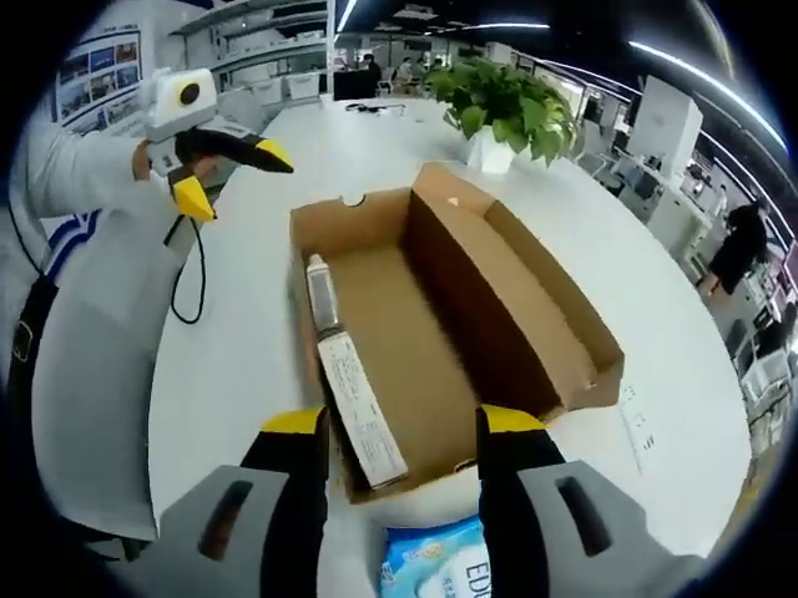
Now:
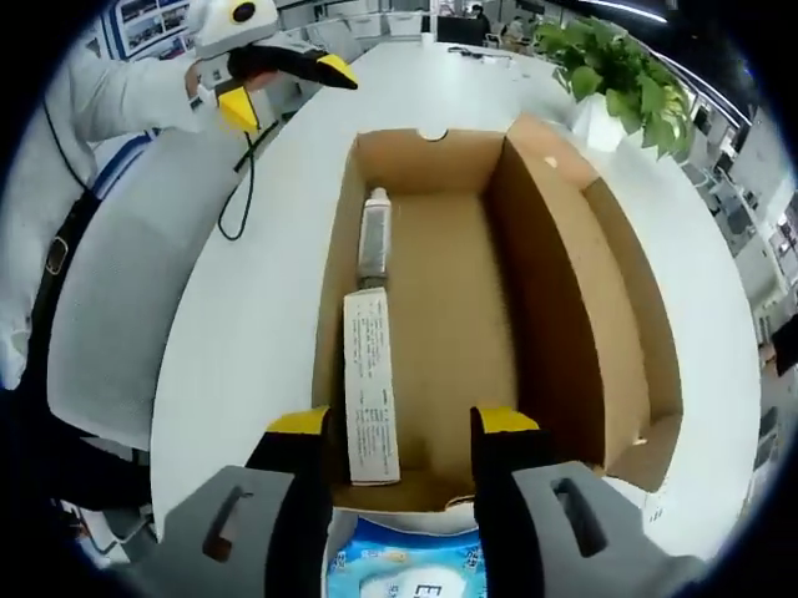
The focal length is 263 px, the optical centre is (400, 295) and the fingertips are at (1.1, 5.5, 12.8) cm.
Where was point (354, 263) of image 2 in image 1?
[312, 320]
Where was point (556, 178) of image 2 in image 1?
[460, 213]
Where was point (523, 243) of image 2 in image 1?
[442, 273]
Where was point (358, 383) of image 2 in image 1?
[349, 405]
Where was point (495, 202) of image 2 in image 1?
[412, 245]
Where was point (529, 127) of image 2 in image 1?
[430, 176]
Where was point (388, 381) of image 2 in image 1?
[372, 398]
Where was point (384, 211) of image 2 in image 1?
[325, 273]
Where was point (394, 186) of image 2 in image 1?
[328, 250]
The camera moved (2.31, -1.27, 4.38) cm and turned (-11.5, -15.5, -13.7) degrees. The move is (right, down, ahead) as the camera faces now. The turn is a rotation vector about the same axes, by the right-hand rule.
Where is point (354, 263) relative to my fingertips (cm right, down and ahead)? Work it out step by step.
In image 1: (312, 320)
Lens distortion: too large to triangulate
Depth ≈ 21.5 cm
Right of the camera = (x - centre x) * depth / focal length = (354 - 400) * 21.5 / 263 = -3.8 cm
Down from the camera = (y - centre y) * depth / focal length = (263 - 295) * 21.5 / 263 = -2.6 cm
From the fingertips = (right, down, depth) - fingertips = (-3.8, -2.6, 21.5) - (1.1, 5.5, 12.8) = (-4.9, -8.1, 8.7) cm
Between the fingers? no
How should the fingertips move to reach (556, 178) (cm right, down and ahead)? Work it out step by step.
In image 1: (460, 213)
Lens distortion: too large to triangulate
Depth ≈ 22.8 cm
Right of the camera ≈ 16.8 cm
Down from the camera ≈ -12.6 cm
From the fingertips = (right, down, depth) - fingertips = (16.8, -12.6, 22.8) - (1.1, 5.5, 12.8) = (15.7, -18.1, 10.0) cm
Between the fingers? no
